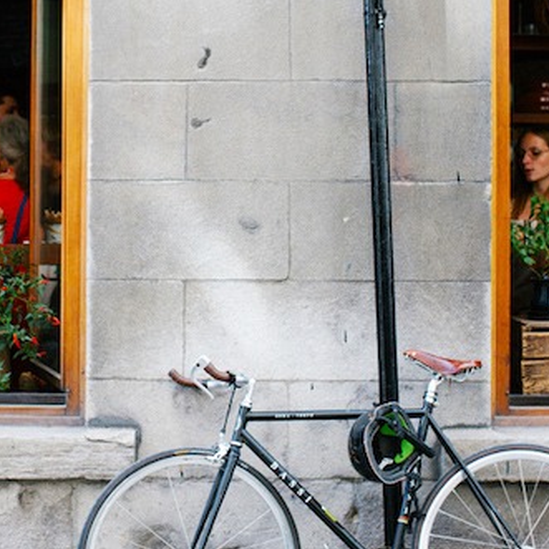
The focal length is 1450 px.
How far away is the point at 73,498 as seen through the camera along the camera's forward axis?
5588 millimetres

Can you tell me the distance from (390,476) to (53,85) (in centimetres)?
223

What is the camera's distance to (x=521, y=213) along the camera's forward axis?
6436 mm

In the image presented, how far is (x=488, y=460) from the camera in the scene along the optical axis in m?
5.31

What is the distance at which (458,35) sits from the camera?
5650 millimetres

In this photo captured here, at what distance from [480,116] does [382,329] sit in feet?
3.22

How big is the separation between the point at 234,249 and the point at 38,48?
1.53 m

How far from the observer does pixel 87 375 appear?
566cm

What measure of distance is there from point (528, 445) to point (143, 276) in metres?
1.56

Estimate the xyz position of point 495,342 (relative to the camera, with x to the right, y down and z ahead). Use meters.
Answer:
(0.87, 0.26, 5.83)

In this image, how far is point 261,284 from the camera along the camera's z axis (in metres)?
5.64

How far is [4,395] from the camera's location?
19.1ft

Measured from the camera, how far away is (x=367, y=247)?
5.66 m

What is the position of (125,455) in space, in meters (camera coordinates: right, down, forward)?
(-0.57, 0.68, 5.52)

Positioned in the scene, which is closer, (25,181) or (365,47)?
(365,47)

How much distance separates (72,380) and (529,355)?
6.12 feet

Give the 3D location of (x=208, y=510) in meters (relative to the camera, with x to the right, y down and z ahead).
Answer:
(-0.23, 0.81, 5.04)

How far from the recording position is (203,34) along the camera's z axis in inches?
220

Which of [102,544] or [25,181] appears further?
[25,181]

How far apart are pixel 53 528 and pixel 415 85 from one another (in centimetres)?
221
